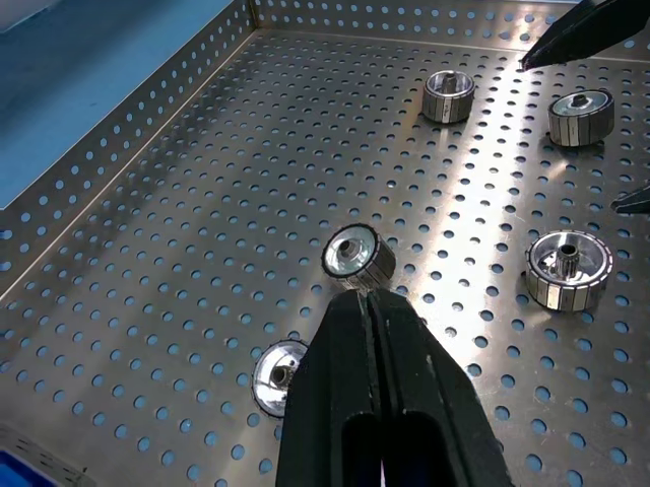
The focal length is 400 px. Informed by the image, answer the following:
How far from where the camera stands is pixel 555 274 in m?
0.20

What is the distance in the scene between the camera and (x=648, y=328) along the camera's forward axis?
0.671 ft

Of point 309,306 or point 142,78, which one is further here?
point 142,78

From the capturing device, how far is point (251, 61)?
0.42m

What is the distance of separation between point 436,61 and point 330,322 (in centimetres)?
36.7

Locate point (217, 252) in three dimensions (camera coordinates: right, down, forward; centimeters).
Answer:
(-7.3, 0.4, 27.6)

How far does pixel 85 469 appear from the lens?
0.666 ft

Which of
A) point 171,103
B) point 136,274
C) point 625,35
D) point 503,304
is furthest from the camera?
point 171,103

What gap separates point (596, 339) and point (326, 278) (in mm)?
150

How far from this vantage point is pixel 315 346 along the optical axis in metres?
0.08

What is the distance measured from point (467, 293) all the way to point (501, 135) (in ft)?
0.47

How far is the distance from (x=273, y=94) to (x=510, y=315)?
0.28 m

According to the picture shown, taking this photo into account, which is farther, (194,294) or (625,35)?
(194,294)

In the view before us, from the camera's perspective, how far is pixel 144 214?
30.9 centimetres

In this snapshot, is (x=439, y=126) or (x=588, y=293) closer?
(x=588, y=293)

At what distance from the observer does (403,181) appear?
0.29m

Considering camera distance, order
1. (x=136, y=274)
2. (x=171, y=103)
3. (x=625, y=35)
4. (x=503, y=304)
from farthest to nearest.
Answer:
(x=171, y=103), (x=136, y=274), (x=503, y=304), (x=625, y=35)

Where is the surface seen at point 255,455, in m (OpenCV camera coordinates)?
(-0.034, 0.103, 0.196)

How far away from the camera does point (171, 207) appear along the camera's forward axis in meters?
0.31

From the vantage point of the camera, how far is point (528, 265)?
216 millimetres

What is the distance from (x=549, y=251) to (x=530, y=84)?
0.19 meters

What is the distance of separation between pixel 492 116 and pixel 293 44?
23.3cm

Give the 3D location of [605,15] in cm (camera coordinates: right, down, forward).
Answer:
(12.2, -10.1, 17.1)
